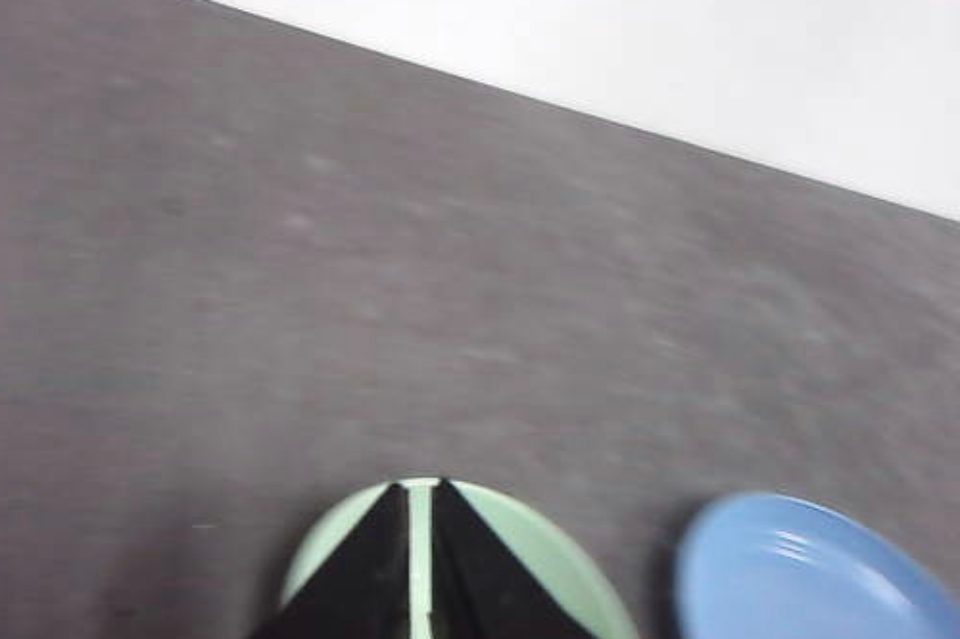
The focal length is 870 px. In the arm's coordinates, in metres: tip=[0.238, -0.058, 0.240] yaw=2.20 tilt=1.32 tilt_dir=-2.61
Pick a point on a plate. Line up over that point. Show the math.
Plate: at (832, 622)
Where the gripper would land: below the image
Gap right in the image ≈ 0.305 m
Gap up in the image ≈ 0.184 m
Image right, in the arm's axes = (cos(yaw), sin(yaw)) = (cos(2.20), sin(2.20)) = (-0.589, 0.808)
Image up, in the arm's axes = (-sin(yaw), cos(yaw)) = (-0.808, -0.589)
Move = gap right × image right + gap up × image up = 0.305 × (-0.589, 0.808) + 0.184 × (-0.808, -0.589) = (-0.328, 0.138) m
Goal = tip + move = (0.238, -0.058) + (-0.328, 0.138) = (-0.090, 0.080) m
Distance to move = √((-0.328)² + 0.138²) = 0.356 m
Already lined up (within 0.02 m)? 0.356 ≥ 0.02, so no
